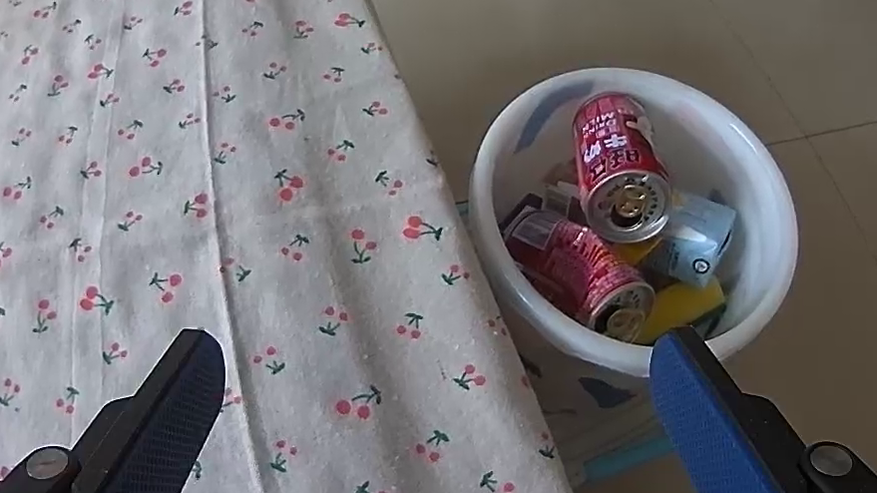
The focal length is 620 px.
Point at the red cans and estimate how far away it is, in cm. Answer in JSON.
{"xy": [611, 169], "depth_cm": 30.9}
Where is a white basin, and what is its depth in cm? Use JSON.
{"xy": [496, 149], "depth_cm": 32.9}
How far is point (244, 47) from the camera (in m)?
0.338
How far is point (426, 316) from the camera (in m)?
0.260
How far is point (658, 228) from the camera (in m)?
0.319
